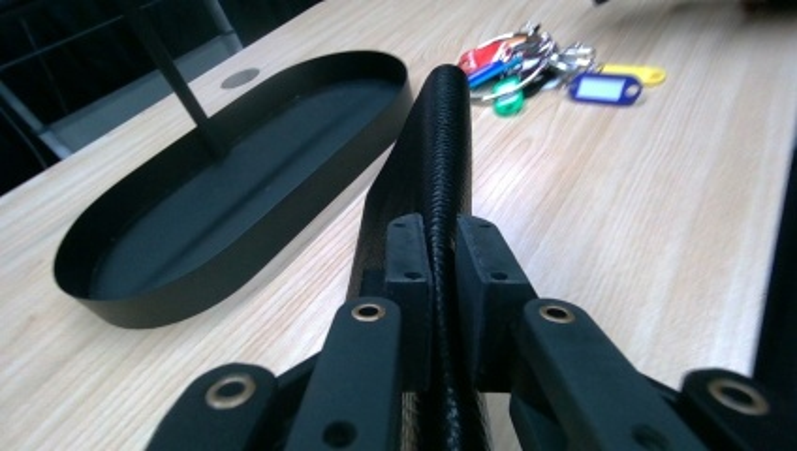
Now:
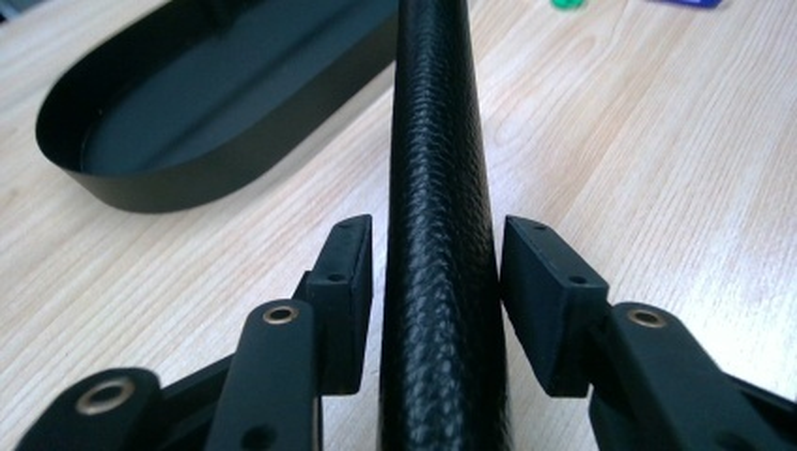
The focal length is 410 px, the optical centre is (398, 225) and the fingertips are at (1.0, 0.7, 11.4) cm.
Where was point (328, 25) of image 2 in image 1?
[309, 146]
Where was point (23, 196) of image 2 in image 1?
[39, 321]
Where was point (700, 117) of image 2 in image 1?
[623, 202]
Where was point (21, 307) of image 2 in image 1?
[22, 427]
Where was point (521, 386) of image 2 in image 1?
out of view
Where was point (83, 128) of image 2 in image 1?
[95, 257]
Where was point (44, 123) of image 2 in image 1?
[63, 254]
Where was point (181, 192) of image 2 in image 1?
[173, 306]
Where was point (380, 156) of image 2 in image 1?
[344, 261]
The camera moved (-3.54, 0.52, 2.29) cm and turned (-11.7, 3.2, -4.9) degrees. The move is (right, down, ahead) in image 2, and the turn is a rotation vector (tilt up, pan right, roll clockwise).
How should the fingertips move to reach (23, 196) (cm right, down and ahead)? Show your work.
Match in image 1: (39, 321)
Lens distortion: small
Corrected for the turn = (39, 321) rotated by (11.7, -3.2, 4.9) degrees = (0, 206)
Disparity in x = 0 - 23 = -23 px
Pixels from centre = 0 - 398 = -398 px
Depth = (focal length · move right - pixels from centre · move ahead) / disparity = (410 · (-3.54) - (-398) · 2.29) / (-23) = (-1451.4 - (-911.42)) / (-23) = -539.98 / (-23) = 23.5 cm
Right of the camera ≈ -21.8 cm
Down from the camera ≈ -1.7 cm
Offset = (right, down, depth) - fingertips = (-21.8, -1.7, 23.5) - (1.0, 0.7, 11.4) = (-22.8, -2.4, 12.1) cm
If I closed now, would that point be between the fingertips? no
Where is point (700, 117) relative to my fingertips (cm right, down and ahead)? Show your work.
Match in image 1: (623, 202)
Lens distortion: small
Corrected for the turn = (623, 202) rotated by (11.7, -3.2, 4.9) degrees = (604, 137)
Disparity in x = 604 - 700 = -96 px
Pixels from centre = 604 - 398 = 206 px
Depth = (focal length · move right - pixels from centre · move ahead) / disparity = (410 · (-3.54) - 206 · 2.29) / (-96) = (-1451.4 - 471.74) / (-96) = -1923.14 / (-96) = 20.0 cm
Right of the camera ≈ 14.9 cm
Down from the camera ≈ -5.4 cm
Offset = (right, down, depth) - fingertips = (14.9, -5.4, 20.0) - (1.0, 0.7, 11.4) = (13.9, -6.1, 8.6) cm
If I closed now, would that point be between the fingertips? no
